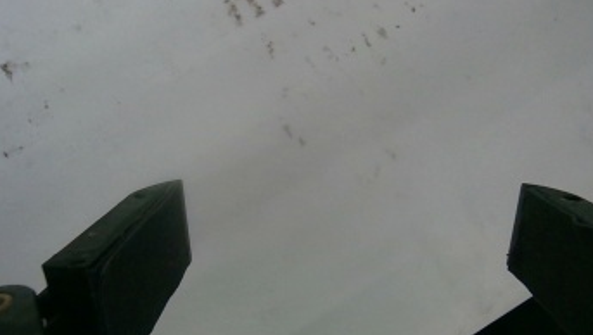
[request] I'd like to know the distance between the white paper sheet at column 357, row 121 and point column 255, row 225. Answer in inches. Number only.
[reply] 3.2
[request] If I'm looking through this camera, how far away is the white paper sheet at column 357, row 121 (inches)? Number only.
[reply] 8.3
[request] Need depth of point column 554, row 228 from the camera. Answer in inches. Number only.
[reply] 3.1
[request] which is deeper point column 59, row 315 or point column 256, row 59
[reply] point column 256, row 59
